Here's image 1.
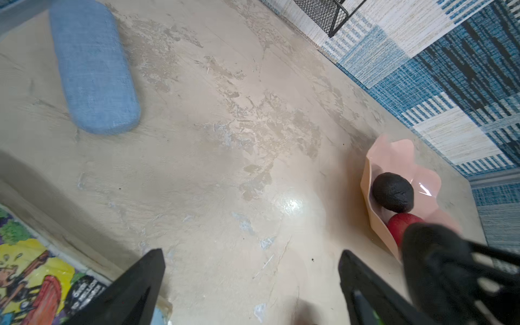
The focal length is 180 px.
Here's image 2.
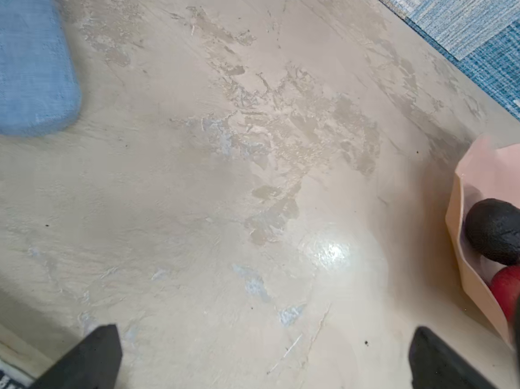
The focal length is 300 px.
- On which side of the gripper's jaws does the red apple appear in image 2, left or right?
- right
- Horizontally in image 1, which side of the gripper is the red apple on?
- right
